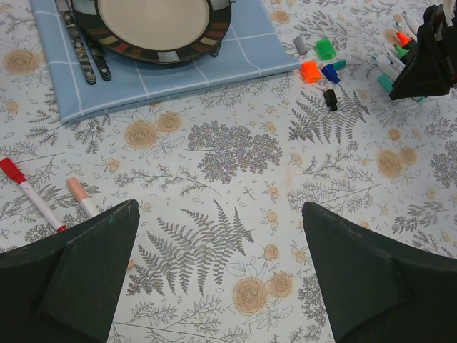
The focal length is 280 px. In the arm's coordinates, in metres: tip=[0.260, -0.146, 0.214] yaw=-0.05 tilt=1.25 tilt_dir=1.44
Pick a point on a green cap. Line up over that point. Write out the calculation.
Green cap: at (324, 48)
Going straight down, the gripper lands at: (184, 247)
Error right in the image ≈ 0.208 m
Error up in the image ≈ 0.320 m
Image right, in the arm's axes = (cos(yaw), sin(yaw)) = (cos(-0.05), sin(-0.05)) = (0.999, -0.050)
Image up, in the arm's axes = (-sin(yaw), cos(yaw)) = (0.050, 0.999)
Move = error right · image right + error up · image up = 0.208 · (0.999, -0.050) + 0.320 · (0.050, 0.999) = (0.224, 0.309) m
New position = tip + move = (0.260, -0.146) + (0.224, 0.309) = (0.484, 0.163) m
Distance to move = √(0.224² + 0.309²) = 0.382 m
Lined up before the move (within 0.02 m)? 0.382 ≥ 0.02, so no
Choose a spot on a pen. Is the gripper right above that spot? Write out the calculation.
Pen: at (54, 223)
Going straight down, the gripper lands at: (184, 247)
Error right in the image ≈ -0.142 m
Error up in the image ≈ 0.020 m
Image right, in the arm's axes = (cos(yaw), sin(yaw)) = (cos(-0.05), sin(-0.05)) = (0.999, -0.050)
Image up, in the arm's axes = (-sin(yaw), cos(yaw)) = (0.050, 0.999)
Move = error right · image right + error up · image up = -0.142 · (0.999, -0.050) + 0.020 · (0.050, 0.999) = (-0.141, 0.027) m
New position = tip + move = (0.260, -0.146) + (-0.141, 0.027) = (0.119, -0.119) m
Distance to move = √((-0.141)² + 0.027²) = 0.144 m
Lined up (within 0.02 m)? 0.144 ≥ 0.02, so no
